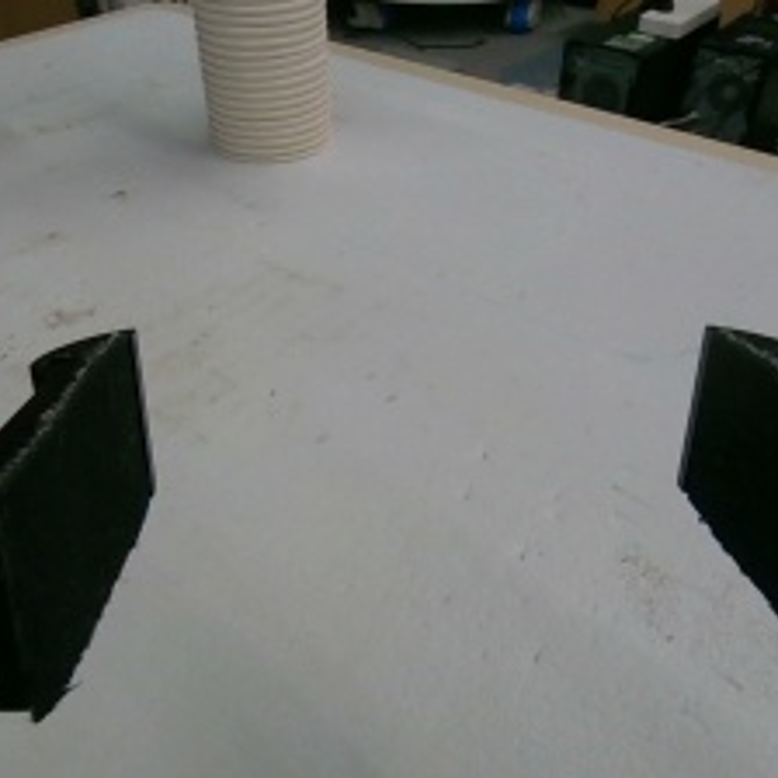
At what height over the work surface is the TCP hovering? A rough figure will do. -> The drop is 10 centimetres.
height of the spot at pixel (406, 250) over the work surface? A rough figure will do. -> Its height is 0 centimetres.
